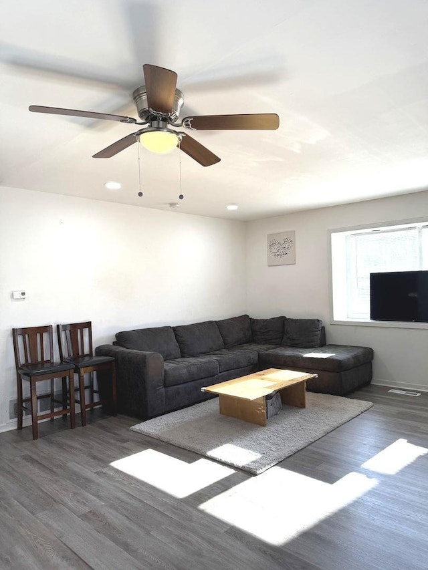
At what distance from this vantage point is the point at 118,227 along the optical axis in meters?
4.99

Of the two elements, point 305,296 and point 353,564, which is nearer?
point 353,564

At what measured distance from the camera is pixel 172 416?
161 inches

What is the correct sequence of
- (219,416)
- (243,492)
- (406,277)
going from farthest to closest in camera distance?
(406,277)
(219,416)
(243,492)

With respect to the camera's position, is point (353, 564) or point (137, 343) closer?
point (353, 564)

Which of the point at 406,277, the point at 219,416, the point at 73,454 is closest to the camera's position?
the point at 73,454

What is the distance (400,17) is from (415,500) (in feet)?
8.41

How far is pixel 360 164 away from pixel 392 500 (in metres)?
2.69

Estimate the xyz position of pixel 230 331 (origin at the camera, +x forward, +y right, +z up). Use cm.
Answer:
(599, 24, -70)

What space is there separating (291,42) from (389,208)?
381cm

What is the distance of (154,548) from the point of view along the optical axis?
2.04 meters

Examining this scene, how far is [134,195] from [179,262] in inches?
54.2

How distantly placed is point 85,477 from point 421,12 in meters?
3.27

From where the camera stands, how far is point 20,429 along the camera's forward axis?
12.8 ft

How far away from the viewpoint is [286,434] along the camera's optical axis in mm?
3523

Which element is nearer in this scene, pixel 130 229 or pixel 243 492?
pixel 243 492

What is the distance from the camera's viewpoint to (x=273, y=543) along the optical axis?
6.75 feet

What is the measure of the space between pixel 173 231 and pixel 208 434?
2.99 m

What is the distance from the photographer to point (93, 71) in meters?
1.97

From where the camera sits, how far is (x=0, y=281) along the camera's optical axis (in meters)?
3.96

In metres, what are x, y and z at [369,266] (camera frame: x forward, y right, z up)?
(5.60, 2.17, 0.26)

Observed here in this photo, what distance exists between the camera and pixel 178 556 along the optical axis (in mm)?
1979

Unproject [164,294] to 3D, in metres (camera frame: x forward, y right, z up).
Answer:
(5.50, -0.68, -0.13)
